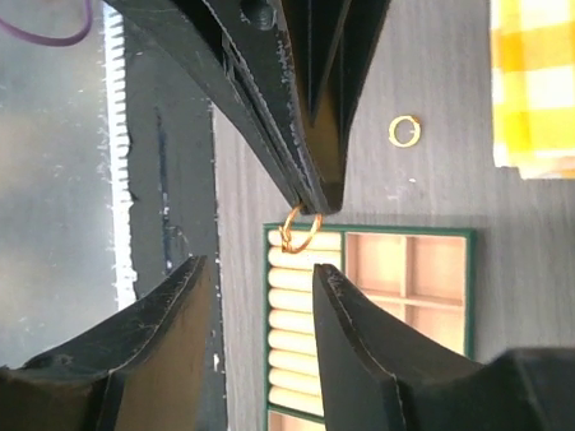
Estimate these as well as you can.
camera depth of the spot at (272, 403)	400 mm
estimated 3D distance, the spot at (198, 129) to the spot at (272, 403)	242 mm
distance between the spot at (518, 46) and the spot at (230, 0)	264 mm
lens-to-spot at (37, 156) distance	555 mm
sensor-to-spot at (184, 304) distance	105 mm
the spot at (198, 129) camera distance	446 mm
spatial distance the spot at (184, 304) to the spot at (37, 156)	528 mm
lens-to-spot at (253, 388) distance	432 mm
